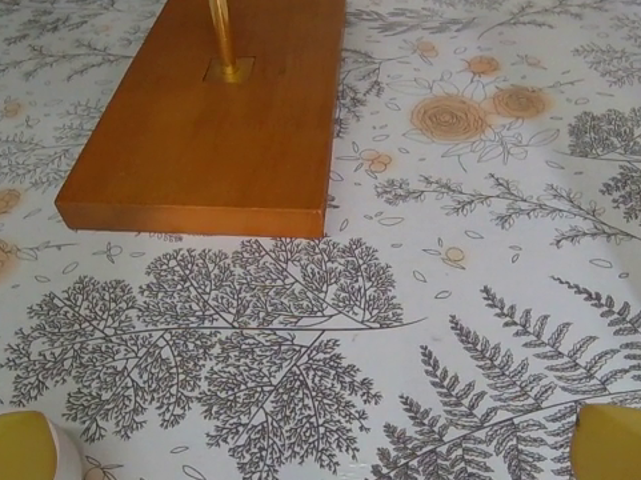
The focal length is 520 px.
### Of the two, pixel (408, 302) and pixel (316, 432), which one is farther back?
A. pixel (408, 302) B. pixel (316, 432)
A.

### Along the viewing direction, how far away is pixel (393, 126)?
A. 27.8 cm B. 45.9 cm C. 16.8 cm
A.

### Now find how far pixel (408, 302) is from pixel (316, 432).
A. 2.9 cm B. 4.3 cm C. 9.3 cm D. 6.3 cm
D.

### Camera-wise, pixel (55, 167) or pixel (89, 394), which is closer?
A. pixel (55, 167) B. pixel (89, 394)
B.

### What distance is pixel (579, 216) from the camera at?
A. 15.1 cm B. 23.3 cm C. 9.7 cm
B.

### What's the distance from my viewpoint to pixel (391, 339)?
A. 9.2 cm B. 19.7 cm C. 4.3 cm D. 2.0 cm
B.

